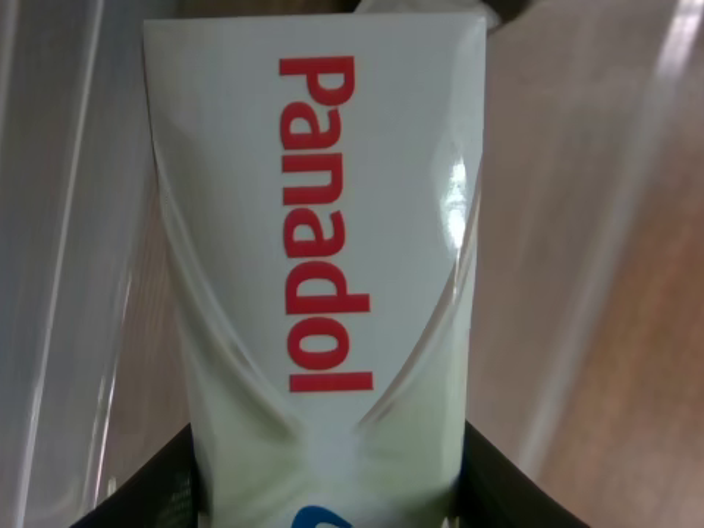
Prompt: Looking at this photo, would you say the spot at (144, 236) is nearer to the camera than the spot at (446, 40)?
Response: No

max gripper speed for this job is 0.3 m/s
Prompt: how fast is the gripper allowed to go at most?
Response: the gripper can go at most 0.3 m/s.

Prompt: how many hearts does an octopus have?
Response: three hearts

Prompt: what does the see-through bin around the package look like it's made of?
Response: it looks like it's made of clear plastic.

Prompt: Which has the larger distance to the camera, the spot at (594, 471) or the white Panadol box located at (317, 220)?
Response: spot at (594, 471)

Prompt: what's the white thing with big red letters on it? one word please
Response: box

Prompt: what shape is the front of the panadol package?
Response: roughly a rectangle

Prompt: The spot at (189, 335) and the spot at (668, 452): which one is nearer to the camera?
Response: spot at (189, 335)

